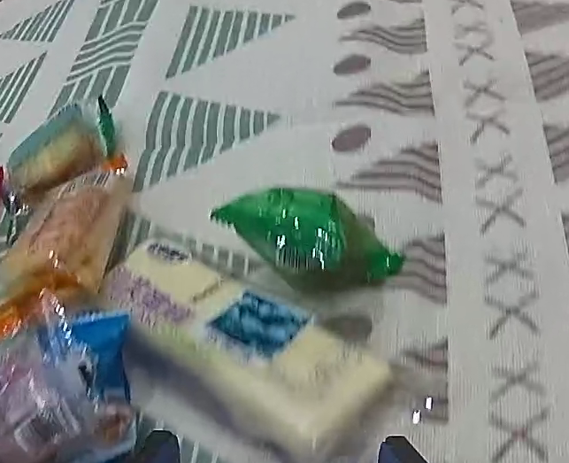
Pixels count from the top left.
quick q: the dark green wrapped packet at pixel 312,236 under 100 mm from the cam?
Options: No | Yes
No
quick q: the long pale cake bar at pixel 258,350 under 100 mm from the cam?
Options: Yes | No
No
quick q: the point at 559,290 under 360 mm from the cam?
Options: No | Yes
Yes
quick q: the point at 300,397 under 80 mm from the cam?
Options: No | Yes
No
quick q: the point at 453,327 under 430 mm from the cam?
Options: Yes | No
Yes
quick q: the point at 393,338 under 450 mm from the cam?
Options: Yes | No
Yes
